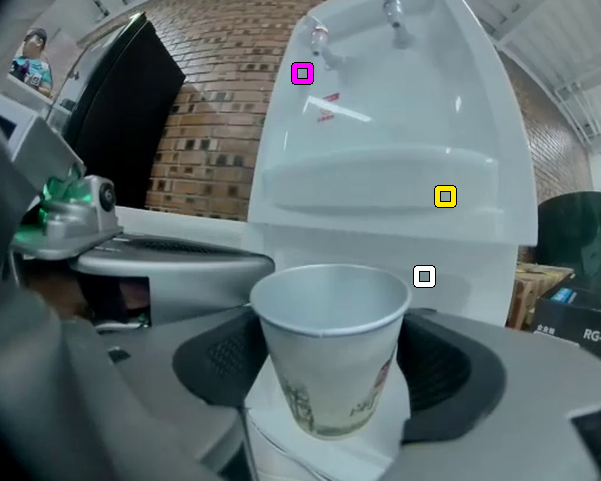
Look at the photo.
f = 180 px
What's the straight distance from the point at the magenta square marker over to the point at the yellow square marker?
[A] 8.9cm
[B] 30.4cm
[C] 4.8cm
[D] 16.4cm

B

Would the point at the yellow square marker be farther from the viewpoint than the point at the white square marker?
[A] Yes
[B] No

B

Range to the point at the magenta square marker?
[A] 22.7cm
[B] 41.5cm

A

